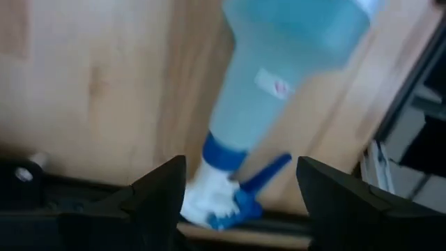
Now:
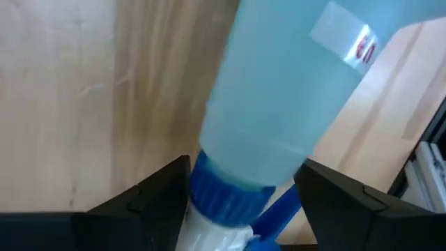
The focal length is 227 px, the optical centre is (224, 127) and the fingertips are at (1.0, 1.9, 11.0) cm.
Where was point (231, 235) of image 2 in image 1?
[221, 176]
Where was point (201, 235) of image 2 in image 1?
[205, 178]
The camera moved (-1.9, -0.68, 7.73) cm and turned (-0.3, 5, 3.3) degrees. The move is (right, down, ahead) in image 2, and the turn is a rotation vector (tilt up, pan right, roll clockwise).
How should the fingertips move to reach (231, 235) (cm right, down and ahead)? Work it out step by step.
Match in image 1: (221, 176)
Lens distortion: small
Corrected for the turn = (221, 176) rotated by (0.3, -5, -3.3) degrees = (204, 176)
Disparity in y = 176 - 235 = -59 px
Pixels from centre = 176 - 127 = 49 px
Depth = (focal length × move down - pixels from centre × move ahead) / disparity = (227 × (-0.68) - 49 × 7.73) / (-59) = (-154.36 - 378.77) / (-59) = -533.13 / (-59) = 9.0 cm
Right of the camera = (x - centre x) × depth / focal length = (231 - 224) × 9.0 / 227 = 0.3 cm
Down from the camera = (y - centre y) × depth / focal length = (235 - 127) × 9.0 / 227 = 4.3 cm
From the fingertips = (right, down, depth) - fingertips = (0.3, 4.3, 9.0) - (1.0, 1.9, 11.0) = (-0.7, 2.4, -2.0) cm
Between the fingers? maybe
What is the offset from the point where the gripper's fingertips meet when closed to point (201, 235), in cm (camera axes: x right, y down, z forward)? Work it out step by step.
Match in image 1: (205, 178)
Lens distortion: small
Corrected for the turn = (205, 178) rotated by (0.3, -5, -3.3) degrees = (188, 179)
Disparity in y = 179 - 235 = -56 px
Pixels from centre = 179 - 127 = 52 px
Depth = (focal length × move down - pixels from centre × move ahead) / disparity = (227 × (-0.68) - 52 × 7.73) / (-56) = (-154.36 - 401.96) / (-56) = -556.32 / (-56) = 9.9 cm
Right of the camera = (x - centre x) × depth / focal length = (201 - 224) × 9.9 / 227 = -1.0 cm
Down from the camera = (y - centre y) × depth / focal length = (235 - 127) × 9.9 / 227 = 4.7 cm
From the fingertips = (right, down, depth) - fingertips = (-1.0, 4.7, 9.9) - (1.0, 1.9, 11.0) = (-2.0, 2.8, -1.1) cm
Between the fingers? no
